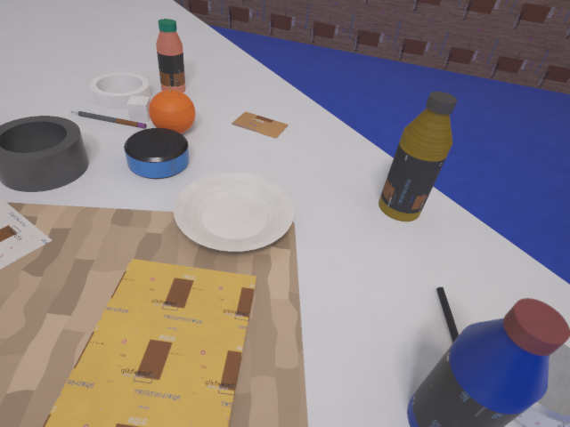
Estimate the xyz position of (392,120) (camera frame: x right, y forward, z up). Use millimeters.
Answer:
(639, 2271, 554)

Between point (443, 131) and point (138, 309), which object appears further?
point (443, 131)

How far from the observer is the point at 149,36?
92.6 cm

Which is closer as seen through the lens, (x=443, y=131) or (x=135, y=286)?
(x=135, y=286)

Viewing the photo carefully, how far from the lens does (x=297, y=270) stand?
0.427 meters

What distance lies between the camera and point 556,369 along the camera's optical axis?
0.330 m

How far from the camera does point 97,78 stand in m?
0.675

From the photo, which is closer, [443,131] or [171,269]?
[171,269]

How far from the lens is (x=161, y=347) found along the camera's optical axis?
33.5 cm

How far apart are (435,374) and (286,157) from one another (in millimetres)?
392

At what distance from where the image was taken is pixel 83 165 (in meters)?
0.510

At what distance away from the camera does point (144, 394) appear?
0.304 m

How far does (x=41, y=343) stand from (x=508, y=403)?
14.35 inches

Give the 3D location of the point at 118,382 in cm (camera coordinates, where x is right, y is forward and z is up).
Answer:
(-13.5, 30.9, -13.7)

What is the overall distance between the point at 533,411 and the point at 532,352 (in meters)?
0.137

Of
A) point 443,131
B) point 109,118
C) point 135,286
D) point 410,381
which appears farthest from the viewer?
point 109,118

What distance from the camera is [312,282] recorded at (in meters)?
0.417

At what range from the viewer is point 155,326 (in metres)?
0.348

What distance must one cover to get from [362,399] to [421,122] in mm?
299

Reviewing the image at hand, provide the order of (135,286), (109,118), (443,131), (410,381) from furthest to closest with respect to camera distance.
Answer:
(109,118), (443,131), (135,286), (410,381)

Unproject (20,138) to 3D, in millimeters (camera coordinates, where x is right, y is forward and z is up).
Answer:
(-353, 510, 101)

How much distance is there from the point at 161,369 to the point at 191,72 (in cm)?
64.2

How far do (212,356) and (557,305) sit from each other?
383mm
